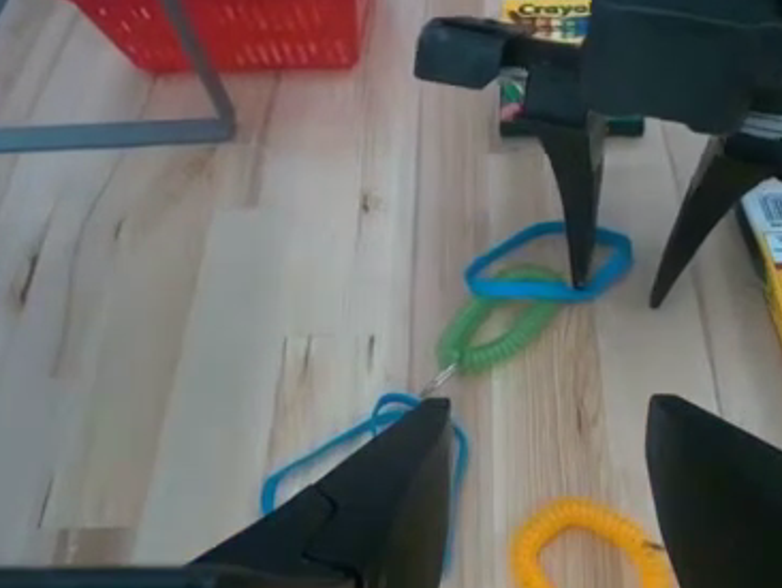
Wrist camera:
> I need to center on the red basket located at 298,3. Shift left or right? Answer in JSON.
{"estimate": "left"}
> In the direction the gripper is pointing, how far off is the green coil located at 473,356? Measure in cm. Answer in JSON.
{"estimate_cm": 16.3}
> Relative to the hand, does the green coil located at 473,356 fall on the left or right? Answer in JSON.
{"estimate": "left"}
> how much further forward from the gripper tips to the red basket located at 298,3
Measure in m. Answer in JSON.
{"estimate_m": 0.264}
